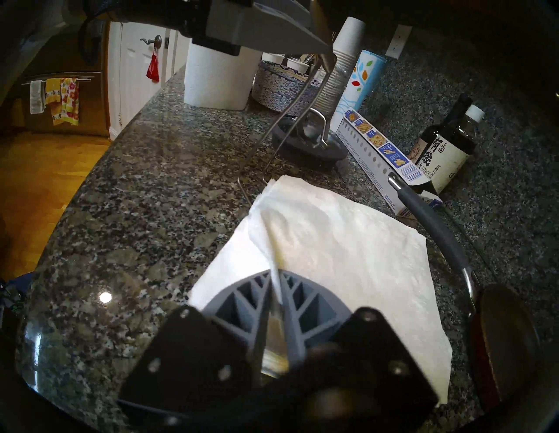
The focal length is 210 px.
- camera-to-spot at pixel (139, 148) minus camera-to-top napkin at (332, 241)?
A. 3.8 inches
B. 2.7 inches
- A.
- camera-to-spot at pixel (186, 253) minus camera-to-spot at pixel (403, 303)?
A. 1.5 inches
B. 1.0 inches
- A.
- camera-to-spot at pixel (176, 130) minus camera-to-spot at pixel (331, 280)?
A. 7.4 inches
B. 11.7 inches
C. 18.7 inches
D. 4.6 inches
- A.
